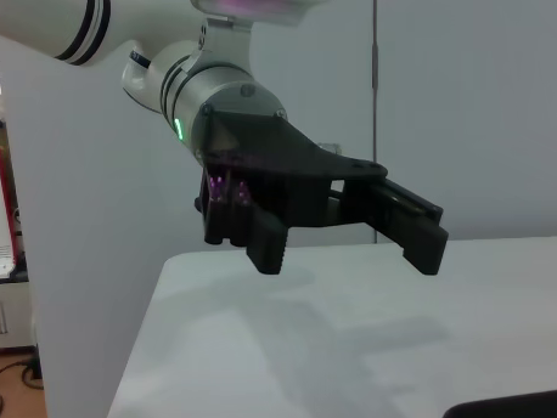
<question>Say how far the spot at (450, 174) is from the spot at (65, 184). In meters, please. Number only.</question>
<answer>0.395</answer>
<question>farther from camera: the spot at (433, 359) or the spot at (56, 67)?</question>
<answer>spot at (56, 67)</answer>
<question>I'd like the distance from the camera to the spot at (309, 75). In meters, please. Number only.</question>
<answer>0.720</answer>
<question>What's the distance to the spot at (65, 184) from the camera position in meters? Number only.</question>
<answer>0.753</answer>
<question>Tell me which of the spot at (450, 174) and the spot at (163, 292) is more distant from the lens.</question>
<answer>spot at (450, 174)</answer>
<question>How long would a straight line from the spot at (163, 292) to the spot at (309, 75) be in meters? Number only.</question>
<answer>0.255</answer>
<question>How much distance separates the camera from the spot at (164, 186) in meters? Number only.</question>
<answer>0.754</answer>
<question>Length of the straight line joining the spot at (433, 359) and the spot at (56, 67) in meters? Number only.</question>
<answer>0.451</answer>
